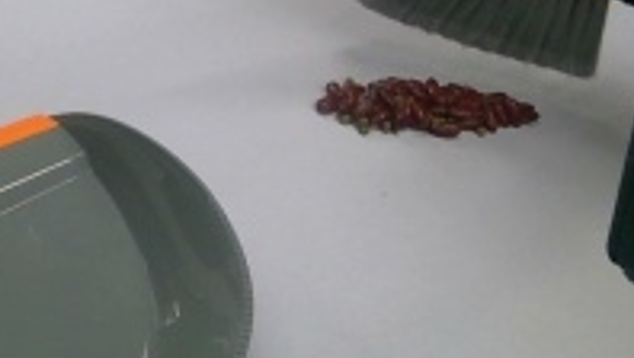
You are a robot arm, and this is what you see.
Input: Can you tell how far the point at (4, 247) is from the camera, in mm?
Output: Its depth is about 223 millimetres.
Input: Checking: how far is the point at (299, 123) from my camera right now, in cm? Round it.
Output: Roughly 34 centimetres.
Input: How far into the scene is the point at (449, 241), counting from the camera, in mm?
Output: 305 millimetres from the camera.
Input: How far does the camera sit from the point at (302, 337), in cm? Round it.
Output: It's about 24 centimetres away.
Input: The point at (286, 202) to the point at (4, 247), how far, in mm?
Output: Around 114 millimetres.
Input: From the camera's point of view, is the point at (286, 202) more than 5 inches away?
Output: Yes
